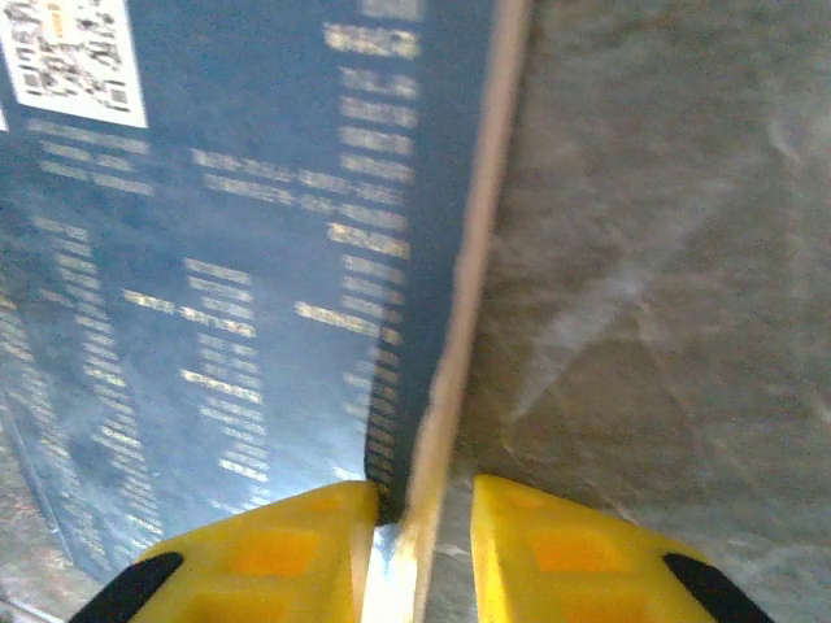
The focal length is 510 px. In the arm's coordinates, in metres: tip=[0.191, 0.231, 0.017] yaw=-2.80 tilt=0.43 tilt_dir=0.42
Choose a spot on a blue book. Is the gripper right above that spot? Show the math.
Blue book: pixel (234, 260)
Going straight down, the gripper lands at: (429, 486)
Offset right in the image ≈ -0.038 m
Offset up in the image ≈ 0.040 m
Image right, in the arm's axes = (cos(yaw), sin(yaw)) = (cos(-2.80), sin(-2.80)) = (-0.942, -0.335)
Image up, in the arm's axes = (-sin(yaw), cos(yaw)) = (0.335, -0.942)
Move = offset right × image right + offset up × image up = -0.038 × (-0.942, -0.335) + 0.040 × (0.335, -0.942) = (0.049, -0.025) m
New position = tip + move = (0.191, 0.231) + (0.049, -0.025) = (0.240, 0.206) m
Length of the move = √(0.049² + (-0.025)²) = 0.055 m
Lined up (within 0.02 m)? 0.055 ≥ 0.02, so no
